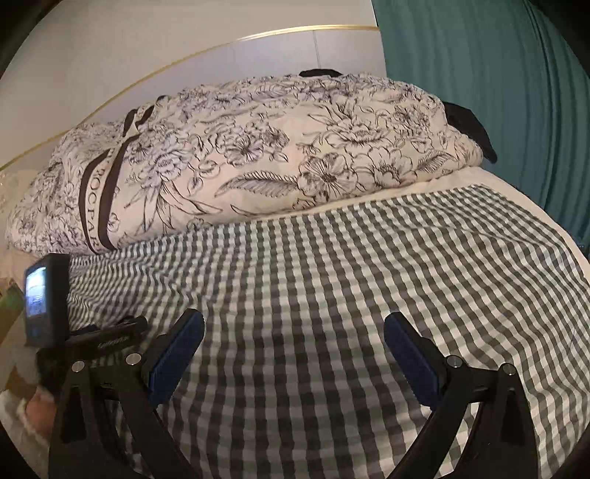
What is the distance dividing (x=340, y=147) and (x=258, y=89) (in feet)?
1.077

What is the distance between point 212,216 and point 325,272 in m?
0.217

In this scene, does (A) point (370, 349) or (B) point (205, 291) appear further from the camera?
(B) point (205, 291)

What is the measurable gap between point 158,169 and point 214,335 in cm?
34.1

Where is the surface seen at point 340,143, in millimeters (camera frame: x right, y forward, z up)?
(81, 372, 187)

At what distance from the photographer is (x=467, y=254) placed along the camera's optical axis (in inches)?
8.61

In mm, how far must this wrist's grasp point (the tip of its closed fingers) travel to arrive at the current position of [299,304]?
98

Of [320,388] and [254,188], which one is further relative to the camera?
[254,188]

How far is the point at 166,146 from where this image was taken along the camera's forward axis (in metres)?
0.385

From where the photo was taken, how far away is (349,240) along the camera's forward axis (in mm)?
294

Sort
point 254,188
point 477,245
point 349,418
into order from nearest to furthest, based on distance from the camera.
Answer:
point 349,418 < point 477,245 < point 254,188

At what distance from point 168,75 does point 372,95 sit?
1094 mm

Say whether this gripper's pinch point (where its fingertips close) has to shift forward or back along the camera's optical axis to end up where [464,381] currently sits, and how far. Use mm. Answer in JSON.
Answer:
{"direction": "back", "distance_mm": 78}

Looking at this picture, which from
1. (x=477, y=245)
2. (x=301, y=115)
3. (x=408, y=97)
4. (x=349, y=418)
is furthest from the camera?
(x=408, y=97)

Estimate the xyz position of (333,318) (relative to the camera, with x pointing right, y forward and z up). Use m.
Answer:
(0.036, 0.204, -0.067)

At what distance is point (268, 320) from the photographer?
0.700ft

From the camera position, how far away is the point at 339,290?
23.0 cm

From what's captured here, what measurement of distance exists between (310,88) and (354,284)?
0.515 meters

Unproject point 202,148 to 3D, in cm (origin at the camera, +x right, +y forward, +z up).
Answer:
(-16.9, 36.3, 18.1)

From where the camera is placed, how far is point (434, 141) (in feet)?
1.282

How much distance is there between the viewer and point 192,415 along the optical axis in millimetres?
135

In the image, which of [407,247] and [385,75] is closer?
[407,247]

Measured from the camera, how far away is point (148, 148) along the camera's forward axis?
1.332ft

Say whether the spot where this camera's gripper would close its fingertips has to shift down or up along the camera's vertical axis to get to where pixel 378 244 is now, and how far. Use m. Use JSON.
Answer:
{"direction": "up", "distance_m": 0.040}

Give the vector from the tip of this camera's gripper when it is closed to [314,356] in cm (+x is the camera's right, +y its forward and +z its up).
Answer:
(1.5, 4.5, -5.5)

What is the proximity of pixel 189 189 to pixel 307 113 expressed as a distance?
0.266 metres

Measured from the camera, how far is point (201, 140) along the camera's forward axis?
1.217 ft
